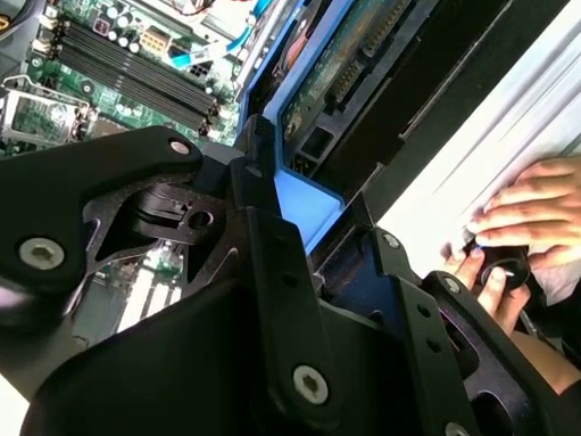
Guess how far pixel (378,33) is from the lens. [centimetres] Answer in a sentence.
The distance between the lens and pixel (378,33) is 11.5 centimetres.

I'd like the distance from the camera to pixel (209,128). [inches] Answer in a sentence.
Pixel (209,128) sits 14.9 inches from the camera.

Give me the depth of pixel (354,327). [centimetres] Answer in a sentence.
The camera is separated from pixel (354,327) by 9.2 centimetres.

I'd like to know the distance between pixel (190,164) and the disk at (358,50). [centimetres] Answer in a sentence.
The segment joining pixel (190,164) and the disk at (358,50) has a length of 5.4 centimetres.

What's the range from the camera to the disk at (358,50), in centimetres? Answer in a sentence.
In this image, the depth of the disk at (358,50) is roughly 11.8 centimetres.

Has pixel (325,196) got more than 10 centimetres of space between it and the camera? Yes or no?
Yes.

